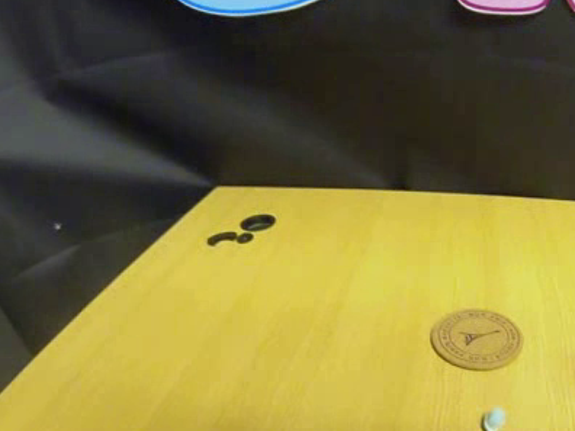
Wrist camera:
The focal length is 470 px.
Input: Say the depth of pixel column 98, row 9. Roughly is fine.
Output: 61 centimeters
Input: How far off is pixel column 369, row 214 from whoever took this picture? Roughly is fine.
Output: 69 centimeters
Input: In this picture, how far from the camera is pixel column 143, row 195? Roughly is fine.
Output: 77 centimeters
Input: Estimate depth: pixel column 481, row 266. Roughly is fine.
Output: 52 centimeters
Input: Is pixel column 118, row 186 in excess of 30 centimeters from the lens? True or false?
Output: true
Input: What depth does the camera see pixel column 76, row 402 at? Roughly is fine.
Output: 39 centimeters
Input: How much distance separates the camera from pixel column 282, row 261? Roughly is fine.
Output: 59 centimeters
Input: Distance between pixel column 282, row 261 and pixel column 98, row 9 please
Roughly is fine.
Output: 52 centimeters
